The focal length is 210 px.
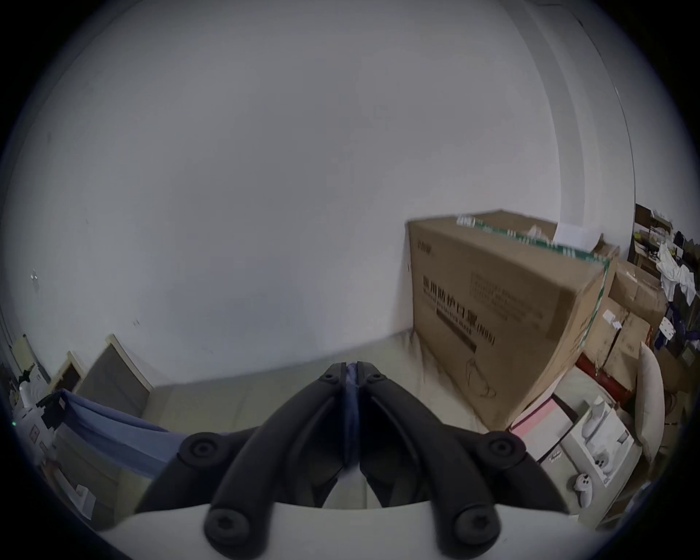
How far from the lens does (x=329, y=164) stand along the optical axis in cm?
58.2

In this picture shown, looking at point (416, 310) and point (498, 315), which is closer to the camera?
point (498, 315)

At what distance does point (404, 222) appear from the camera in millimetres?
712

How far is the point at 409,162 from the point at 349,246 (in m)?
0.367

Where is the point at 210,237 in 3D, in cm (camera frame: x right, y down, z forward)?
(-45.8, -14.2, 57.4)

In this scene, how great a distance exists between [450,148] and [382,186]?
1.074ft

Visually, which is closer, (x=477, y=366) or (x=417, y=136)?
(x=477, y=366)

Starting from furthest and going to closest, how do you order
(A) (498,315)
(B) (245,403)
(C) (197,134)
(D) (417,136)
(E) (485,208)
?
(E) (485,208), (B) (245,403), (D) (417,136), (C) (197,134), (A) (498,315)

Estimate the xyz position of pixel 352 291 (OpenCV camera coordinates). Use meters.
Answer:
(0.008, 0.041, 0.773)

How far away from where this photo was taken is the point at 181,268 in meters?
0.578

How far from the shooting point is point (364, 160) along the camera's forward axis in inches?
23.60

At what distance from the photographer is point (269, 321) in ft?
2.418

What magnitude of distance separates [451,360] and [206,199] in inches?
37.71

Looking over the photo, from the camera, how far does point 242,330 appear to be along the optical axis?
2.369 feet

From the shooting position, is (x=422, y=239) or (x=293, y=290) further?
(x=293, y=290)

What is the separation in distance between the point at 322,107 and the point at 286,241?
0.460 m

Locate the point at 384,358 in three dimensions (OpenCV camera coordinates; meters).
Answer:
(0.136, 0.310, 0.782)

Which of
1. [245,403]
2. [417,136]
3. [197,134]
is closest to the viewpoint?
[197,134]

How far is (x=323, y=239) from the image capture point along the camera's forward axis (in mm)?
675

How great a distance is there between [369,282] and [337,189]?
353 millimetres

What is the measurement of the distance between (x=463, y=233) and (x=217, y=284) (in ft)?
2.631

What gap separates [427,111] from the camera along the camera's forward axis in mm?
552

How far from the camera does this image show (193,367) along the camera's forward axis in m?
0.728
